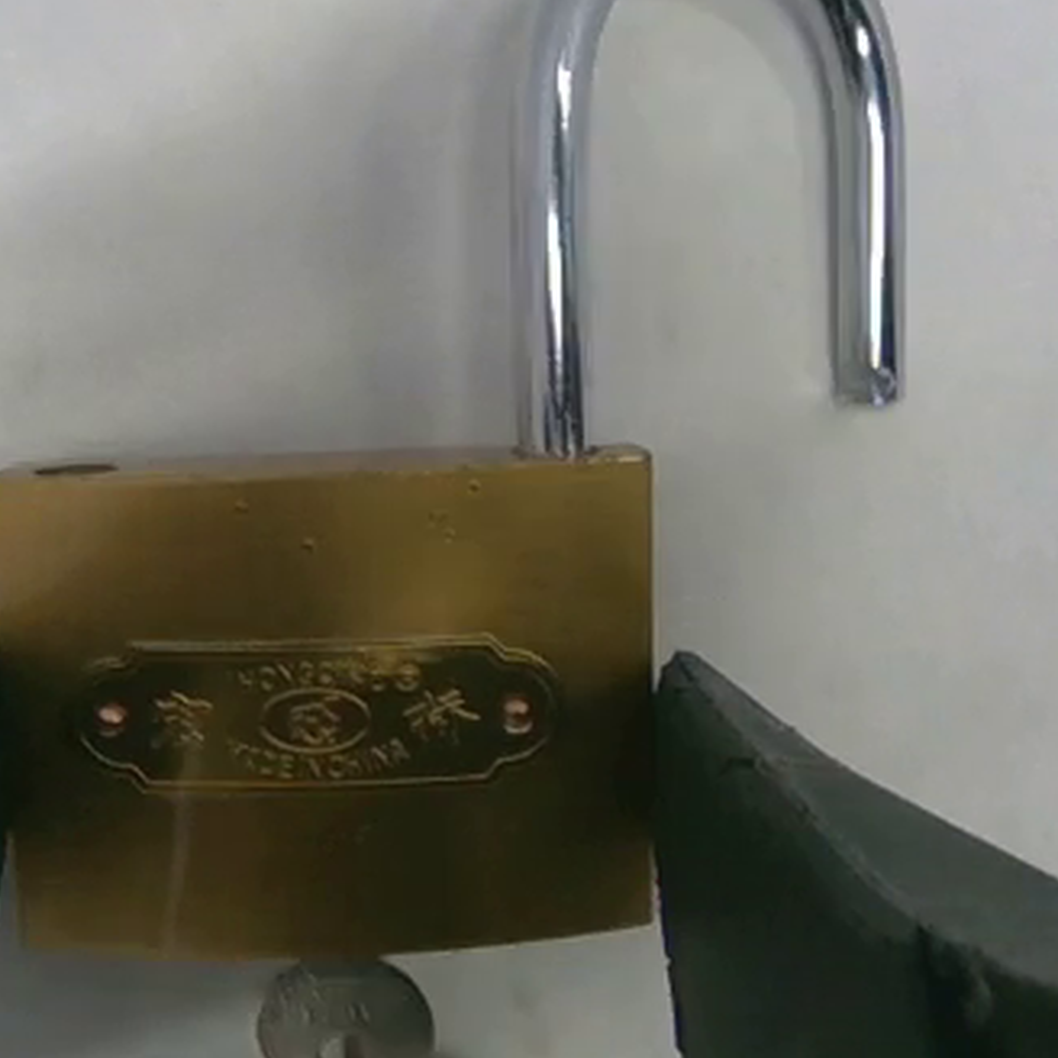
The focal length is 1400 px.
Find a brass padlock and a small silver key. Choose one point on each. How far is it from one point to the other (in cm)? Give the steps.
Brass padlock: pixel (324, 643), depth ≈ 13.5 cm
Small silver key: pixel (343, 1020), depth ≈ 15.8 cm
Offset across the image ≈ 4.5 cm
Depth offset = 15.8 - 13.5 = 2.3 cm
Total distance = sqrt(offset across the image^2 + depth offset^2) = sqrt(4.5^2 + 2.3^2) = 5.1 cm
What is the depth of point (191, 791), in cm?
13.8
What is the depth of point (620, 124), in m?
0.16
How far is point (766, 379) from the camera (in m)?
0.17
